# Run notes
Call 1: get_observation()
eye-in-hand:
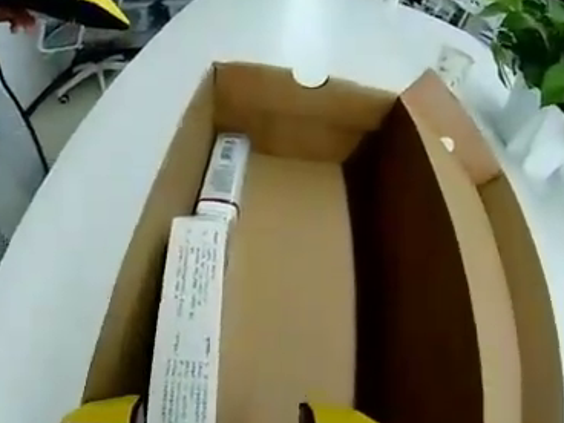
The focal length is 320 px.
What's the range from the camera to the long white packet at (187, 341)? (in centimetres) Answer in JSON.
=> {"value_cm": 12.1}
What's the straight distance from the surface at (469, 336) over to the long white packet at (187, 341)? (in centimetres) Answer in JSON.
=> {"value_cm": 12.6}
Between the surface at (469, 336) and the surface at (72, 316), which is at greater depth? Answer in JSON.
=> {"value": "surface at (72, 316)"}
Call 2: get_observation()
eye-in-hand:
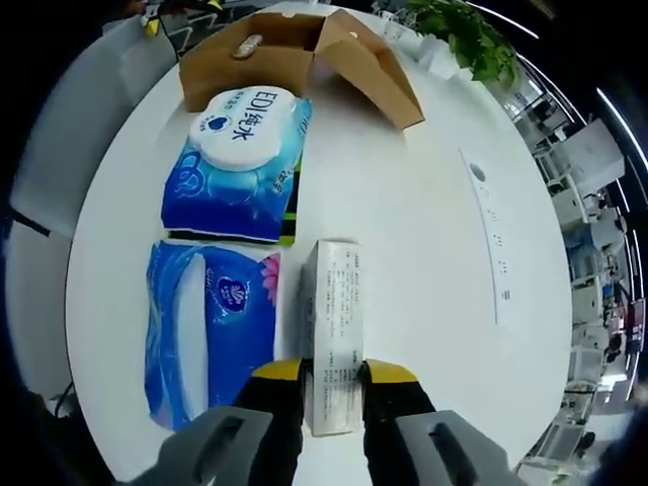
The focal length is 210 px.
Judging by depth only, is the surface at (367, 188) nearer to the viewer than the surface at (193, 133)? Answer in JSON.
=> {"value": false}
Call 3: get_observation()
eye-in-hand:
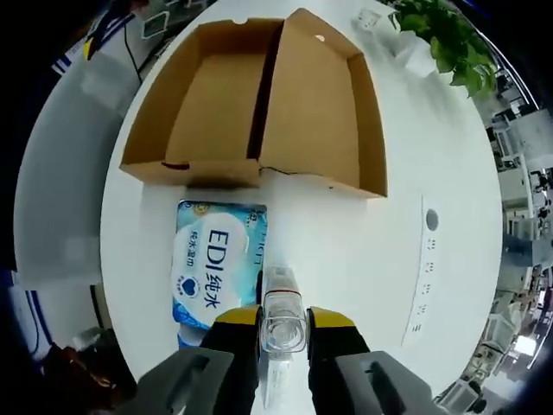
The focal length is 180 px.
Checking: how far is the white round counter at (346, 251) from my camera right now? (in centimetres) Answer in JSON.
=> {"value_cm": 23.6}
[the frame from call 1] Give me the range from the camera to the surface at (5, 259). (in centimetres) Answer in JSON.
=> {"value_cm": 18.1}
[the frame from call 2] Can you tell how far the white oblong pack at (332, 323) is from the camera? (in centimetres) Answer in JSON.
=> {"value_cm": 10.8}
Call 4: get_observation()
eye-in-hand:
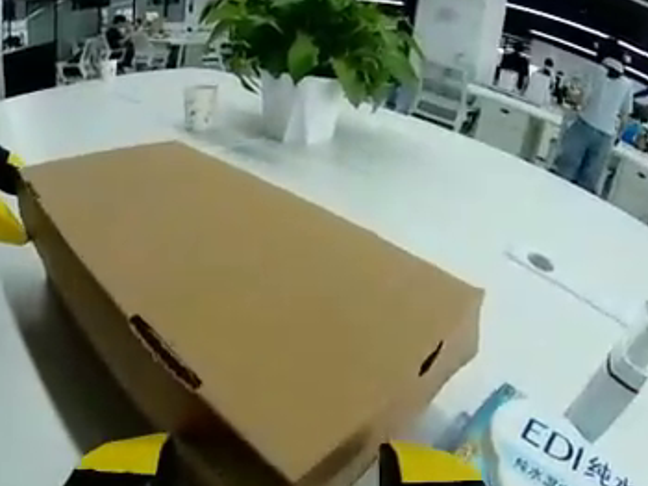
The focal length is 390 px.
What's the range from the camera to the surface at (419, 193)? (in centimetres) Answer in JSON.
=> {"value_cm": 57.0}
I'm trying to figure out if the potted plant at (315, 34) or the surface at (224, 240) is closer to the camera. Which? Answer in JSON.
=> {"value": "surface at (224, 240)"}
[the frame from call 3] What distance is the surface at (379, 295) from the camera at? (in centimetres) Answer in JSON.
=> {"value_cm": 24.0}
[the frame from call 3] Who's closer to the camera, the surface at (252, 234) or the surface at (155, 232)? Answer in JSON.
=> {"value": "surface at (252, 234)"}
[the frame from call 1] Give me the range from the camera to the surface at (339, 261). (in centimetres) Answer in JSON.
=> {"value_cm": 23.6}
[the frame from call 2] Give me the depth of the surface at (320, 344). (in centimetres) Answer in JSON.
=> {"value_cm": 10.3}
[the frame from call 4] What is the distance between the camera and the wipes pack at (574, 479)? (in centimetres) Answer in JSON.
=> {"value_cm": 12.5}
